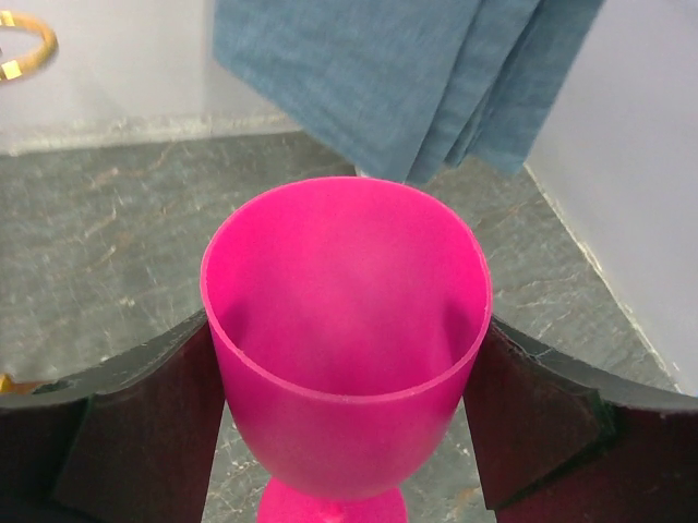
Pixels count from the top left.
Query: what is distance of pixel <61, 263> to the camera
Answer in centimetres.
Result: 38.4 cm
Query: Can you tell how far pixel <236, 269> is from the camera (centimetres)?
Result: 12.7 cm
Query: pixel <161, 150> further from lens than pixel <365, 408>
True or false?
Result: true
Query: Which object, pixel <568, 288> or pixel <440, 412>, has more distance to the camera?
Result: pixel <568, 288>
